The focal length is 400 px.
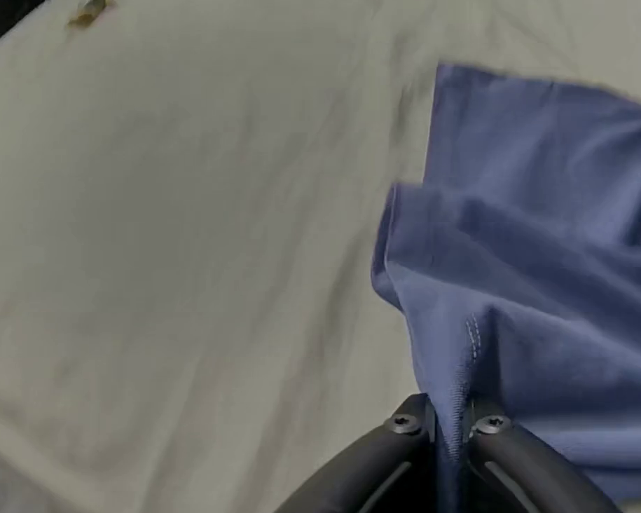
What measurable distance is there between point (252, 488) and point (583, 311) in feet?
0.601

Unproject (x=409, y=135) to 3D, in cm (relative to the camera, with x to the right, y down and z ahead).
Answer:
(5.9, -8.4, 26.3)

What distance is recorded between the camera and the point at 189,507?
165 millimetres

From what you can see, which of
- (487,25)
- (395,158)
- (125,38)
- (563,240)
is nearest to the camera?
(563,240)

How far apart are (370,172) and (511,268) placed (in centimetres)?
10.8

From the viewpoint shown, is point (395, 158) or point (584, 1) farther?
point (584, 1)

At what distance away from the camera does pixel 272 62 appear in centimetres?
33.2

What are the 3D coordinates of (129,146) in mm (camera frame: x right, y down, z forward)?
(-158, -81, 298)

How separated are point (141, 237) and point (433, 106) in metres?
0.224

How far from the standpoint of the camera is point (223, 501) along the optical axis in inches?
6.47

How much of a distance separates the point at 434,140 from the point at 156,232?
0.194 meters

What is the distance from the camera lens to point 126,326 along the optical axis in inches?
8.57

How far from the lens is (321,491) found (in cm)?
6.9

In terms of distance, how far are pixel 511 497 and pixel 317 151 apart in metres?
0.239

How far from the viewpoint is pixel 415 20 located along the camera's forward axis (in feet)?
1.148

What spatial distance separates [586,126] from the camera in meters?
0.238

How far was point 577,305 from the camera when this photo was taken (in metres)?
0.172

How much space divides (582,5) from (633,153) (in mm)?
322

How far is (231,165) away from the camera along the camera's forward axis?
270mm

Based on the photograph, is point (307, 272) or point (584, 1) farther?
point (584, 1)

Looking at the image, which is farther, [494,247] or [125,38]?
[125,38]

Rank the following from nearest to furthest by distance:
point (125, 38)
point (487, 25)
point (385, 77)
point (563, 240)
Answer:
1. point (563, 240)
2. point (385, 77)
3. point (487, 25)
4. point (125, 38)

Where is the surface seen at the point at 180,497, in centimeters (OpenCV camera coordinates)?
(-7.5, 11.3, 16.7)
